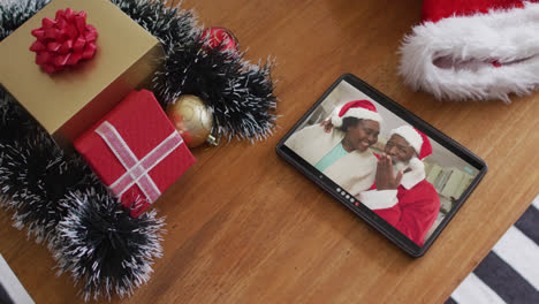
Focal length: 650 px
Tell me the distance between the camera and the tablet. [cm] Number only. 83.8
What's the depth to the white ribbon on red gift box at x=136, y=164? [cm] Number only. 79.2
I'd like to know the distance between the red bow on gift box at x=63, y=40 and the tablet at x=382, y=164. [cm] Number only. 42.0
What's the camera's distance to the red bow on gift box at x=63, y=40? [cm] Number only. 76.4
How much distance separates the camera from the gold ornament ball? [cm] Number only. 82.1
Estimate how far from the lens the red gift box at x=136, y=151 is. [cm] Number only. 78.9
